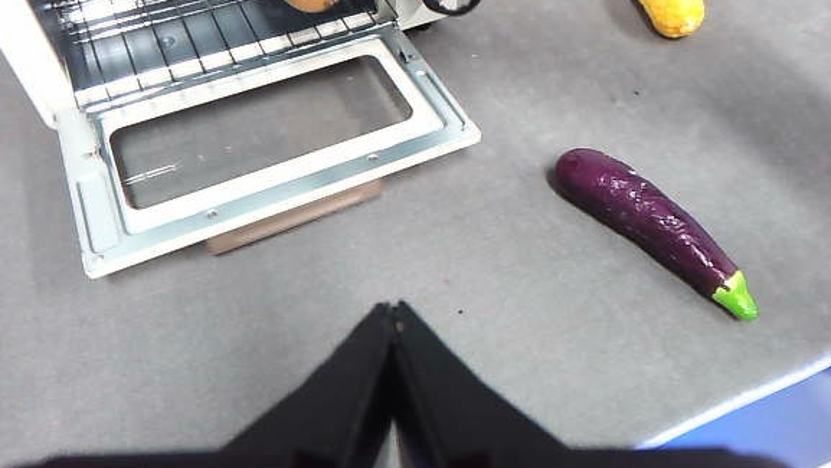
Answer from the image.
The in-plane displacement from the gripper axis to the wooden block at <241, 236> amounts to 11.0 cm left and 12.7 cm down.
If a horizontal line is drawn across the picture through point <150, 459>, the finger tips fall above it.
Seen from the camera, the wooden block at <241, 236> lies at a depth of 47.7 cm.
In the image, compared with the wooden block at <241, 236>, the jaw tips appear lower.
